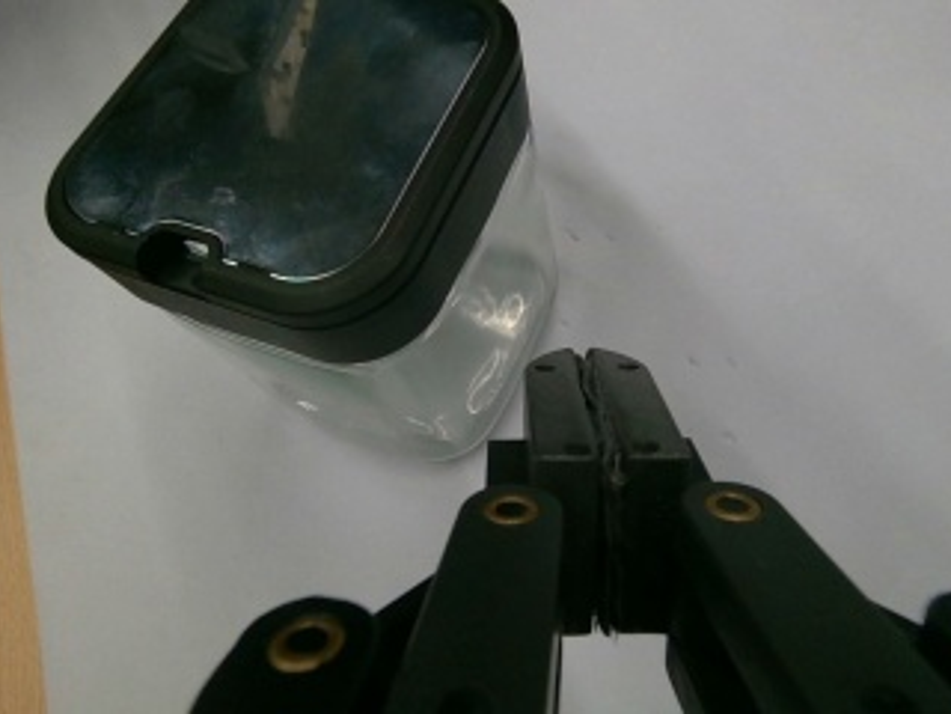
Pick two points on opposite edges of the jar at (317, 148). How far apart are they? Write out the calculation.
Physical span ≈ 11.3 cm
Edges: (159, 38), (552, 312)
Apparent span = √((552 − 159)² + (312 − 38)²) = 479 px
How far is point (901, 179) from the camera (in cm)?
18.9
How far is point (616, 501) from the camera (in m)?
0.076
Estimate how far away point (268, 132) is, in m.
0.117
